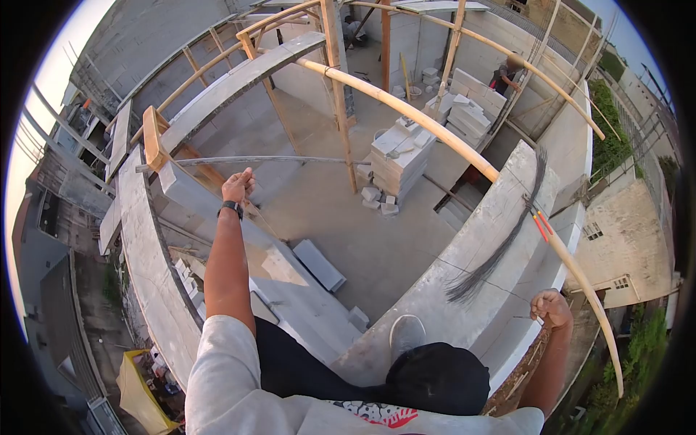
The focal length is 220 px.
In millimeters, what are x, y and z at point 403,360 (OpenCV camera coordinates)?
(136, 340, 456)

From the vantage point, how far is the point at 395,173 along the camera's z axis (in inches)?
80.96

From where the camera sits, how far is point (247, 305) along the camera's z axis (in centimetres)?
36.2

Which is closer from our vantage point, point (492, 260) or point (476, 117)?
point (492, 260)

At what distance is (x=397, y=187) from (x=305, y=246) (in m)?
1.15

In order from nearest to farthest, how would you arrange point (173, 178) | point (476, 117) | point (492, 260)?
1. point (492, 260)
2. point (173, 178)
3. point (476, 117)

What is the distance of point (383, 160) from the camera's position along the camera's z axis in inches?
81.10

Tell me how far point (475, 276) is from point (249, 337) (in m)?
0.68

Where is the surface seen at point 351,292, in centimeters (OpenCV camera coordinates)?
(4.5, 77.0, 231.3)

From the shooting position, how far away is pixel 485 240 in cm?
68.3

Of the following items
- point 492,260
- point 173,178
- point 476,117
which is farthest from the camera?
point 476,117

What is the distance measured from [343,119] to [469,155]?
41.82 inches

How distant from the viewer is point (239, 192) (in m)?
0.52

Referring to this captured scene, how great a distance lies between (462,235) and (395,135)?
1.60 metres

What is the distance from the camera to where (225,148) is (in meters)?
1.82

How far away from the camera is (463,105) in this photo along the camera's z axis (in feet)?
8.14

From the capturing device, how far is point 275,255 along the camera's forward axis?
5.927 ft

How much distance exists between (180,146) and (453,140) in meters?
1.54

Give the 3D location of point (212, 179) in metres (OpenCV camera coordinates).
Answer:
(-1.358, -0.415, 1.917)

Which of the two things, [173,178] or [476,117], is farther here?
[476,117]

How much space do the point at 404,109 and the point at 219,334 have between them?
112.1 centimetres

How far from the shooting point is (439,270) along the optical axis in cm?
68.2
